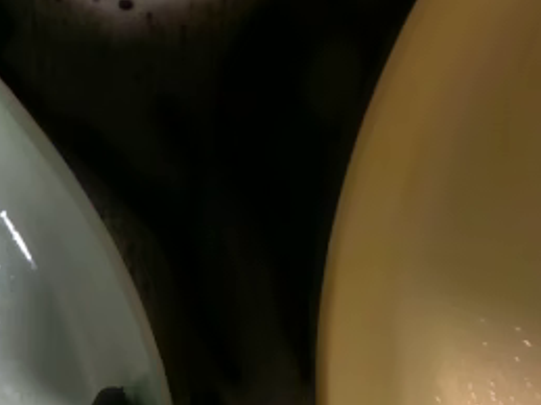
camera-to-surface at (x=535, y=291) distance ... 10.0 cm
camera-to-surface at (x=351, y=358) distance ... 9.8 cm
camera-to-surface at (x=337, y=128) distance ... 9.7 cm
camera-to-surface at (x=184, y=362) distance ... 9.9 cm
